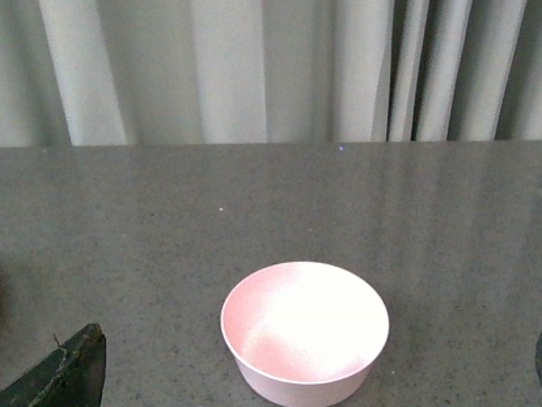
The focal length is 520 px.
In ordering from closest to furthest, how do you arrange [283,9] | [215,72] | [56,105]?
[283,9], [215,72], [56,105]

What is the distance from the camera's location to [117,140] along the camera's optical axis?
2.445 feet

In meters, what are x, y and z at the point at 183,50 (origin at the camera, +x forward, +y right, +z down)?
(0.696, -0.115, -0.202)

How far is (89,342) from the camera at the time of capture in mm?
91

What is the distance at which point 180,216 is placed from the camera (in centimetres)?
58.2

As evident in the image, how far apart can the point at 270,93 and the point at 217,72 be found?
0.241 feet

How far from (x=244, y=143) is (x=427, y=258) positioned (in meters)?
0.34

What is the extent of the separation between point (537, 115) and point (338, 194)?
31.8 centimetres

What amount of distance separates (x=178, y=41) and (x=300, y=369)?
0.47m

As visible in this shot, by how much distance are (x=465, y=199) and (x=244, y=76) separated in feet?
1.04

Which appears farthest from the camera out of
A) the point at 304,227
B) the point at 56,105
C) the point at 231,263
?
the point at 56,105

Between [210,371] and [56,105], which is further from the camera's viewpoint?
[56,105]

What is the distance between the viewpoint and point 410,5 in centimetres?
62.0

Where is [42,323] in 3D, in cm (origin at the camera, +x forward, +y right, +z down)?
(43.6, -19.2, 10.1)

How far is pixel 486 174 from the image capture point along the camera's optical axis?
66.1cm

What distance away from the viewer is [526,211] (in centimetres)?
58.3

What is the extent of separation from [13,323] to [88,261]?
0.10 m

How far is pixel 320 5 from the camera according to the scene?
664 mm

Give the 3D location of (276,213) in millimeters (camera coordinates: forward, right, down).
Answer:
(585, 7, 12)

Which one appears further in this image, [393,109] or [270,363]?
[393,109]

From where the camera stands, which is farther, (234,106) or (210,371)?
(234,106)

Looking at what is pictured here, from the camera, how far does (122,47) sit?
0.68 m

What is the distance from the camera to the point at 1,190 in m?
0.64
